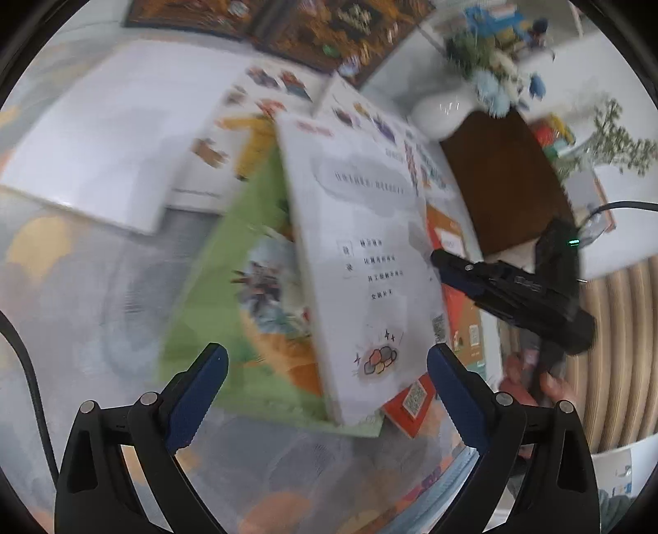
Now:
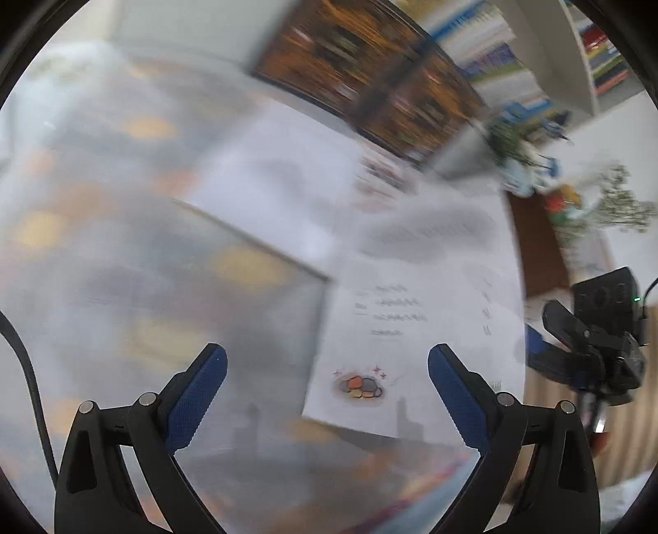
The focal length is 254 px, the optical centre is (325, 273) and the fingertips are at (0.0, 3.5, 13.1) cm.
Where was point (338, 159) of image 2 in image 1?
[216, 81]
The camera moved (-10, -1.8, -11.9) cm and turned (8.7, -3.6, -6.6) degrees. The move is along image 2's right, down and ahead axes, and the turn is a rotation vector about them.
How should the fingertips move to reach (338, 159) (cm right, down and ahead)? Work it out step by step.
Match in image 1: (216, 81)
Lens distortion: too large to triangulate
Estimated depth ≈ 31.9 cm
Right of the camera ≈ 1.7 cm
Down from the camera ≈ -15.4 cm
Offset = (right, down, depth) - fingertips = (1.7, -15.4, 31.9) - (0.0, 3.5, 13.1) = (1.7, -18.9, 18.8) cm
Between the fingers? no
